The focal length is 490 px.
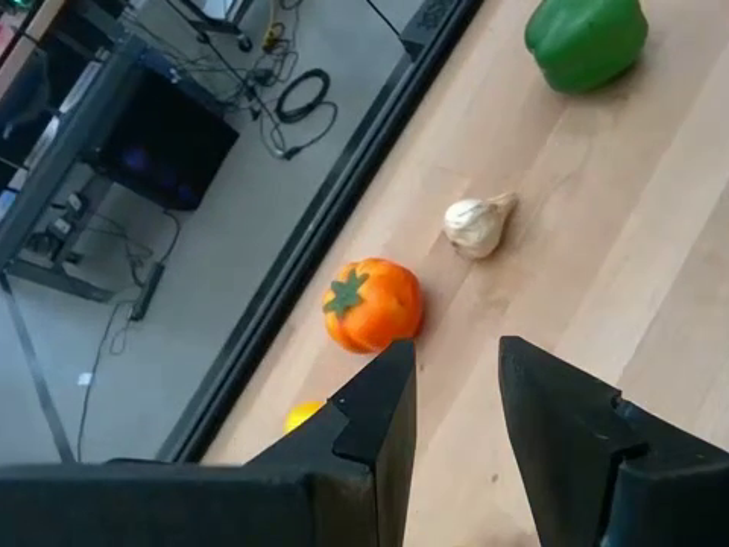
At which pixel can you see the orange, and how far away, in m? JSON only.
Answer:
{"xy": [371, 304], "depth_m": 0.373}

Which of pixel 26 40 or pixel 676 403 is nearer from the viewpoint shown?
pixel 676 403

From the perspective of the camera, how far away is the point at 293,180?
82.07 inches

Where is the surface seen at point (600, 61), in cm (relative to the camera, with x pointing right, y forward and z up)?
(17.9, 35.8, 16.1)

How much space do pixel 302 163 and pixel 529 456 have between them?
6.852 ft

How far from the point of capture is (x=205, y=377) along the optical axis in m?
1.948

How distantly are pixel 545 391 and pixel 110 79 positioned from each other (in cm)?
258.2

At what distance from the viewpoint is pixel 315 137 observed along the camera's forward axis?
2.107m

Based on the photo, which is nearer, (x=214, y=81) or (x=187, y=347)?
(x=187, y=347)

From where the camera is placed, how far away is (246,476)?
36 millimetres

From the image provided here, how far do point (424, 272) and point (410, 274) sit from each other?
3.6 centimetres

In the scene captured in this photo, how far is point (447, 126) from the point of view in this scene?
47.8 cm

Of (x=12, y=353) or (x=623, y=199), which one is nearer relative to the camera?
(x=623, y=199)

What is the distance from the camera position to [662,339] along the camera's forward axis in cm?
29.5

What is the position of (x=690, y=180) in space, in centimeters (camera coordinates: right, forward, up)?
(22.5, 32.0, 6.5)

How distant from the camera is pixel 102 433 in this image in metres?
2.243

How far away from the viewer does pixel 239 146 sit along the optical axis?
8.046 feet

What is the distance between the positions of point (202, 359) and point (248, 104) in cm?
132.0
